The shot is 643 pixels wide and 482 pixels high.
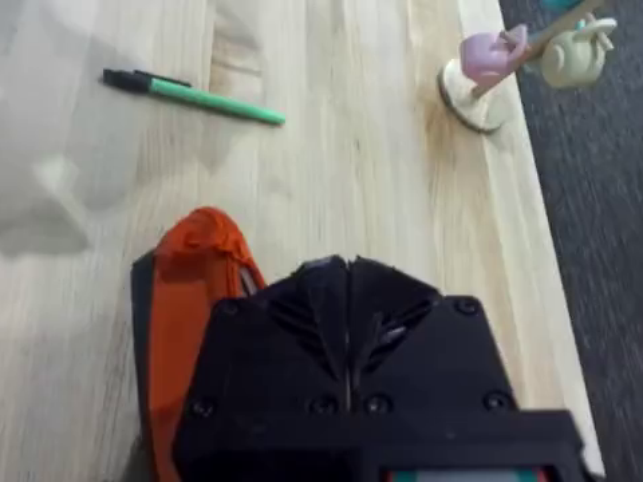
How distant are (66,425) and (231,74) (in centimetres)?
29.7

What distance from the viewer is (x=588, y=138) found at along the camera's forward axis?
243.5 centimetres

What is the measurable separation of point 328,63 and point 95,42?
21.3 cm

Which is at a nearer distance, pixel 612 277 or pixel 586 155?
pixel 612 277

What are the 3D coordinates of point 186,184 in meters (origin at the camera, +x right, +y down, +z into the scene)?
(-0.102, -0.043, 0.376)

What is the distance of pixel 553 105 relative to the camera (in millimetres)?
2395

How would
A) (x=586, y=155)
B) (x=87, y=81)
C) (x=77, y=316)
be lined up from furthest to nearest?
(x=586, y=155), (x=87, y=81), (x=77, y=316)

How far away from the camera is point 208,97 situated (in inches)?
15.81

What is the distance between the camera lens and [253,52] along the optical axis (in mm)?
452

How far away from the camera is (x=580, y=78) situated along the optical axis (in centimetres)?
46.6

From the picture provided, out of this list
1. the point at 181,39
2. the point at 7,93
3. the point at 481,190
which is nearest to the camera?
the point at 7,93

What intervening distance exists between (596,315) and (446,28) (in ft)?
5.677

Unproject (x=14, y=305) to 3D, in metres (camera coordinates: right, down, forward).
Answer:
(-0.181, 0.038, 0.298)

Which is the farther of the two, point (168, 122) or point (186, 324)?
point (168, 122)

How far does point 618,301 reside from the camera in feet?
6.696

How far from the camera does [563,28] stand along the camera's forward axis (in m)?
0.471

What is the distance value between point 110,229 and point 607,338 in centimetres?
207.7

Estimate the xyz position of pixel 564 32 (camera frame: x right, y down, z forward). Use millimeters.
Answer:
(239, -206, 469)

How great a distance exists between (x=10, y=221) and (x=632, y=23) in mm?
4142

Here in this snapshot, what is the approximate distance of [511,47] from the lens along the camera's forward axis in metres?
0.495

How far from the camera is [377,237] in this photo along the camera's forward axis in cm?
44.1

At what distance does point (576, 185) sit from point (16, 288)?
2.374m

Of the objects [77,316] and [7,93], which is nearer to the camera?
[77,316]
